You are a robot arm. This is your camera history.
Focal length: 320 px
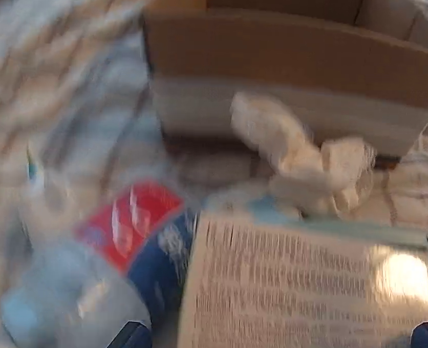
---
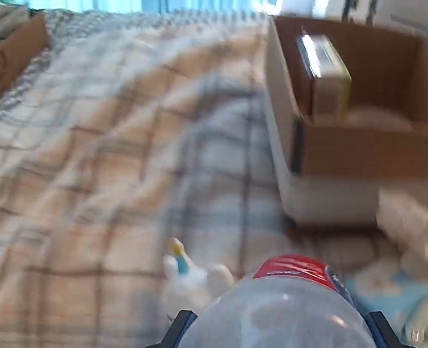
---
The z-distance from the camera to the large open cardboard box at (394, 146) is 164 mm.
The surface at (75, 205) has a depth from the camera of 245 mm.
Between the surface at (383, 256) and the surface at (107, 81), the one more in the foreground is the surface at (383, 256).
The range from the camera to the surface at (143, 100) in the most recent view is 343 mm.
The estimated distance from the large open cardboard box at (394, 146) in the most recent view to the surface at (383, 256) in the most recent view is 93 mm.
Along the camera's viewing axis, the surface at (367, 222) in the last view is 211 mm out.
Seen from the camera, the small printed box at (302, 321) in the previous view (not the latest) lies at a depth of 91 mm.
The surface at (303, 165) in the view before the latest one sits 153 mm from the camera.
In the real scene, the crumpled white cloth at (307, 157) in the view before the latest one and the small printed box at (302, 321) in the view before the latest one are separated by 89 mm, point to point.
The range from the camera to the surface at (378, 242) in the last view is 216 mm.
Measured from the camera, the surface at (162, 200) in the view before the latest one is 142 mm away.
